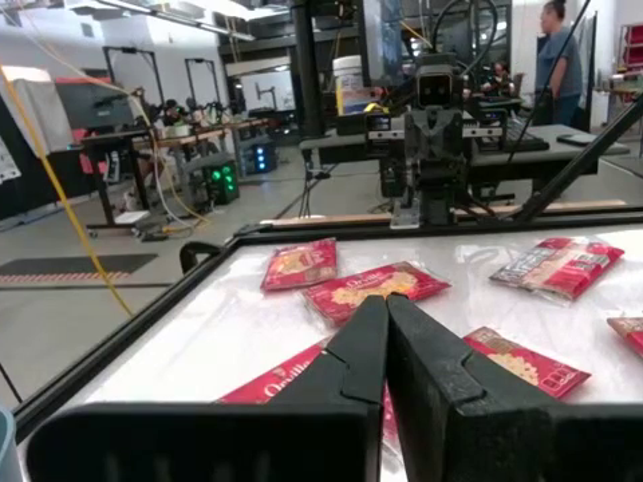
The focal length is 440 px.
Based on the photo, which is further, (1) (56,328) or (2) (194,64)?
(2) (194,64)

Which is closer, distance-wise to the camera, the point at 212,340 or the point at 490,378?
the point at 490,378

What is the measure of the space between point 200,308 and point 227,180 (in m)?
4.454

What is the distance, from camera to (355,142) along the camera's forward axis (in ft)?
3.612

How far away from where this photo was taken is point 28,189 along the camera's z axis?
6.042 meters

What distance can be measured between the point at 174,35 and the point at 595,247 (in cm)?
550.9

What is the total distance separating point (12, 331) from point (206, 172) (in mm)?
2533

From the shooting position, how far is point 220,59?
5.179 metres

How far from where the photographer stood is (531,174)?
984 millimetres

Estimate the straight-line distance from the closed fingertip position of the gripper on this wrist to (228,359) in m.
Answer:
0.373

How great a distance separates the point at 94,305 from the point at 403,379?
329.4cm

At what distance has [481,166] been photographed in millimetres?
975

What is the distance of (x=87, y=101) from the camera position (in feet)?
14.983

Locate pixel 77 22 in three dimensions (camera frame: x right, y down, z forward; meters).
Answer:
(-2.595, -2.332, 4.778)

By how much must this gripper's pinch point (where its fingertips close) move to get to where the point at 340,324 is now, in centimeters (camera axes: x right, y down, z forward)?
(0.5, 7.3, 37.5)

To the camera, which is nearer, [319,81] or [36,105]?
[319,81]

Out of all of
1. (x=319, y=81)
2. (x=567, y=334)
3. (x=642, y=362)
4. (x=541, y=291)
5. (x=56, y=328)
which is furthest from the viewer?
(x=56, y=328)

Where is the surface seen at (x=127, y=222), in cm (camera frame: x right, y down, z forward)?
(-207.1, -19.3, 478.9)

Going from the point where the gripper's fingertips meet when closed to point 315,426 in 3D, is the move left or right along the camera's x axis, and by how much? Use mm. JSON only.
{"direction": "left", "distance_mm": 18}

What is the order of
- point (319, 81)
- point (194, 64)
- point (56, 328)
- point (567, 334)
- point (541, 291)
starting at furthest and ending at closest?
point (194, 64)
point (56, 328)
point (319, 81)
point (541, 291)
point (567, 334)

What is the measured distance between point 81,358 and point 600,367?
1.659 ft

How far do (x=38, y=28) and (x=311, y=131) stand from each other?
192.48 inches

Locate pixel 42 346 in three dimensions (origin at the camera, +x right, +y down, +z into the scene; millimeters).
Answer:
(-1555, 588, 2499)

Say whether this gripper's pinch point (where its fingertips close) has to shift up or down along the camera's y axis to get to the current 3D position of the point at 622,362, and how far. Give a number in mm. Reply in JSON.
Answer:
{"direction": "down", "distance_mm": 84}

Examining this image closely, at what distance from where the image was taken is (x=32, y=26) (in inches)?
181.46

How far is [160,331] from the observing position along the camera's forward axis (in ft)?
1.744

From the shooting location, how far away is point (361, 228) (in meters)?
0.814
